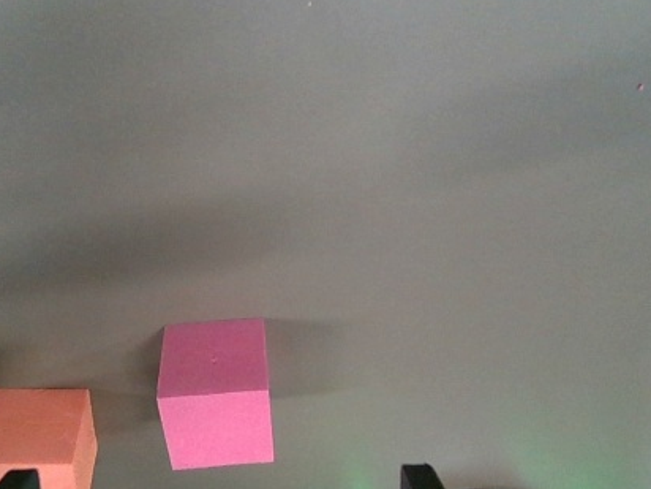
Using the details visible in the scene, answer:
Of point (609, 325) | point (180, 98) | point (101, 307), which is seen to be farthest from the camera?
point (609, 325)

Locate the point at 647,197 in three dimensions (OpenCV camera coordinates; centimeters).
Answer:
(17.7, -2.6, 35.7)

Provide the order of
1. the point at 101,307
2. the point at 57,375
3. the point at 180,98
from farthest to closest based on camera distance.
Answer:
the point at 57,375 > the point at 101,307 > the point at 180,98

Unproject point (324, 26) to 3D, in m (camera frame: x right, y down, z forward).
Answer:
(-0.001, -0.099, 0.281)

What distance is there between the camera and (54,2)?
25.6cm

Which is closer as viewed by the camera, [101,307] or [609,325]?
[101,307]

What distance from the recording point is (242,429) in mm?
332

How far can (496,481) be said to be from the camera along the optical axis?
0.487 metres

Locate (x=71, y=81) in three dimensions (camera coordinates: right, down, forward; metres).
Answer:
(-0.119, -0.076, 0.276)

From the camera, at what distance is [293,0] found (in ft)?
0.894

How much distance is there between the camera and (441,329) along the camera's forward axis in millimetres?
391

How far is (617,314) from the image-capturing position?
15.89 inches

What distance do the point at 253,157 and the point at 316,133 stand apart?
34mm

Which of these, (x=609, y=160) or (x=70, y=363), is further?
(x=70, y=363)

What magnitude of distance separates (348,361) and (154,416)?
136mm

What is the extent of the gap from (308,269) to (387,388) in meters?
0.114

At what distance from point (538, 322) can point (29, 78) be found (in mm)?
324

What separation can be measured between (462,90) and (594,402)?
26.4cm

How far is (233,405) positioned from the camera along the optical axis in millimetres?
322

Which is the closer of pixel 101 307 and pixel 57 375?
pixel 101 307

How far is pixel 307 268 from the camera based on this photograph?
352 millimetres

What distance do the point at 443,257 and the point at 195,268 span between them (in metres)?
0.142

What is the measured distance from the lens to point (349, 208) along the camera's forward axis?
1.097 feet
